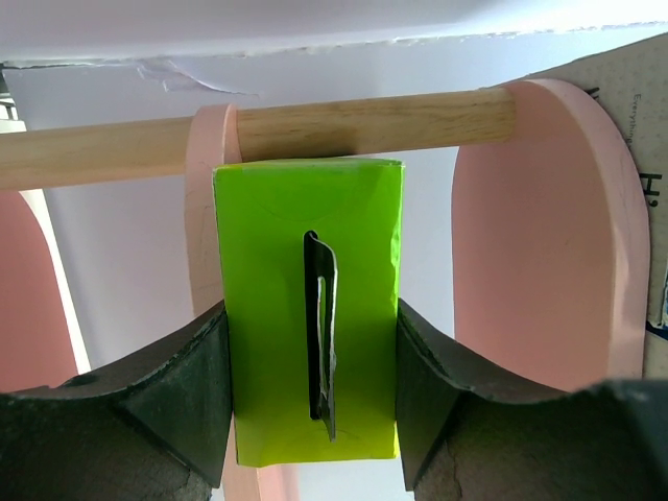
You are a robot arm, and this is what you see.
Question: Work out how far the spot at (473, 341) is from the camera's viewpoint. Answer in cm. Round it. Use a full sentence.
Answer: The distance between the lens and the spot at (473, 341) is 32 cm.

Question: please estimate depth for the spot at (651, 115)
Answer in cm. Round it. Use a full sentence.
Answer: From the viewpoint of this photo, the spot at (651, 115) is 16 cm away.

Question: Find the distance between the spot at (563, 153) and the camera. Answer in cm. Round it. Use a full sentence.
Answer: From the viewpoint of this photo, the spot at (563, 153) is 19 cm away.

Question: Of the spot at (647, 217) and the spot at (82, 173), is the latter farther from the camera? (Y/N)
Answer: Y.

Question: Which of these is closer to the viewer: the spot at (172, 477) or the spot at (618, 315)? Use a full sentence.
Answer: Looking at the spot at (172, 477) and the spot at (618, 315), the camera sits closer to the spot at (172, 477).

